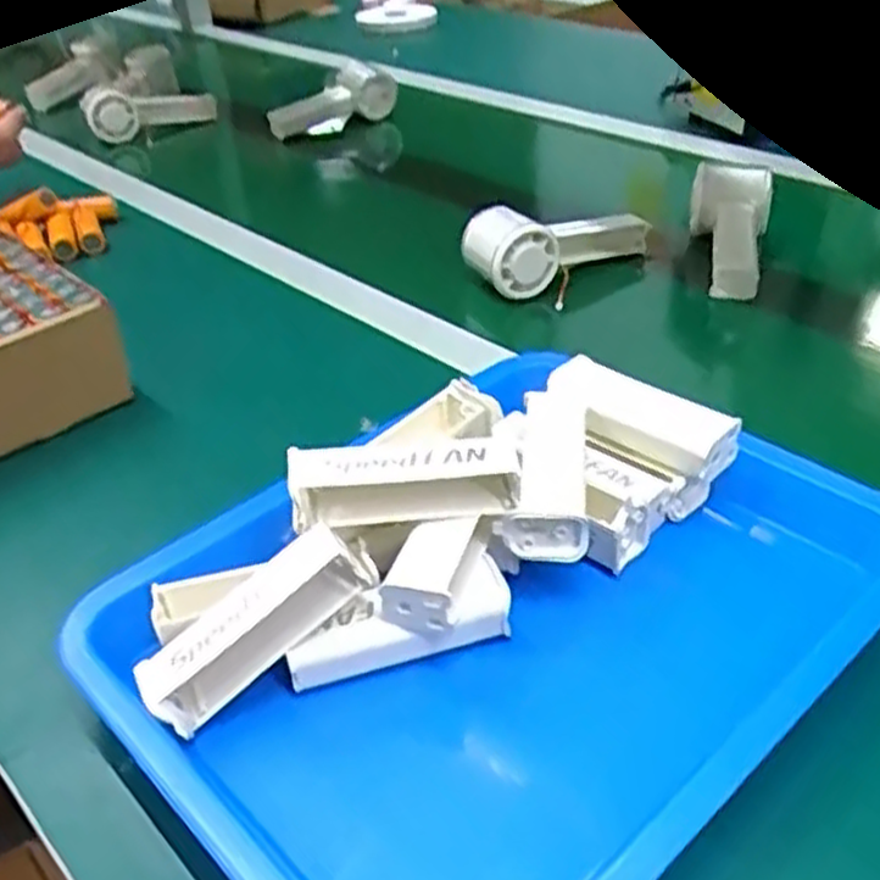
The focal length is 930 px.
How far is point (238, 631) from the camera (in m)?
0.376
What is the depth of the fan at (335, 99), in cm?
116.0
